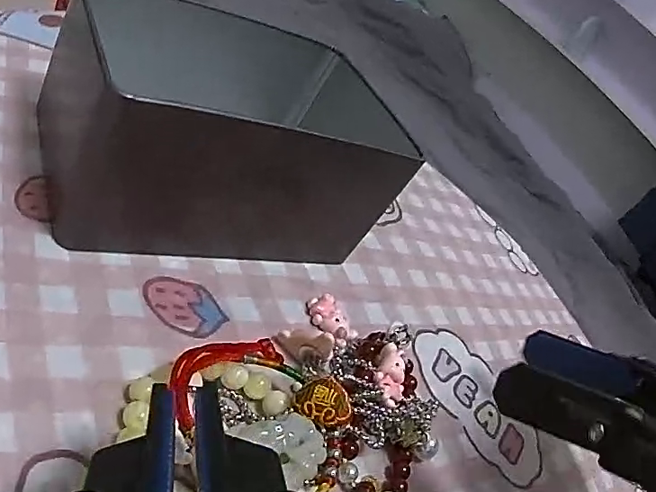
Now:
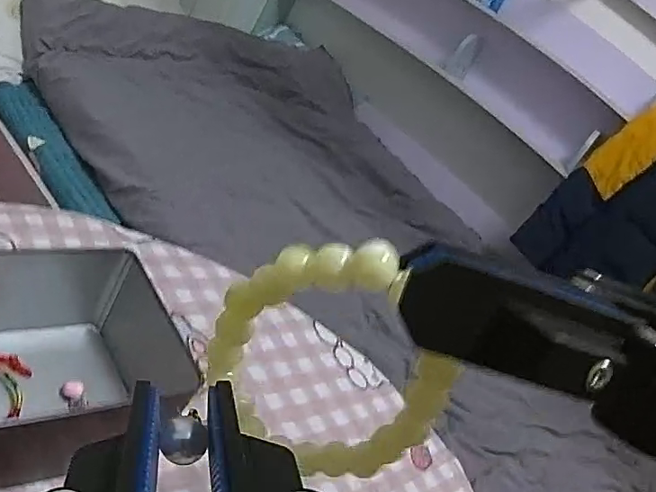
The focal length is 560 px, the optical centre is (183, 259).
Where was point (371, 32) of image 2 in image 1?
[494, 6]
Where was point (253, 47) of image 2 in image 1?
[381, 1]
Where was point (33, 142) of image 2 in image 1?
hidden
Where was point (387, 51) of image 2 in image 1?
[509, 26]
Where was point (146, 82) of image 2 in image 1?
[279, 14]
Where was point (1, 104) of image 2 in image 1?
hidden
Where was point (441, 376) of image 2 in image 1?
moved
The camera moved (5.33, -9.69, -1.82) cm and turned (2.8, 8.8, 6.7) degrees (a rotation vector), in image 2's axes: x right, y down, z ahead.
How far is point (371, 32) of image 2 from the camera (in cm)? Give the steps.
Match in image 1: (494, 6)
Lens distortion: too large to triangulate
Depth ≈ 167.0 cm
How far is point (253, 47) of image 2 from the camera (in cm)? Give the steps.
Match in image 1: (381, 1)
Lens distortion: too large to triangulate
Depth ≈ 145.6 cm
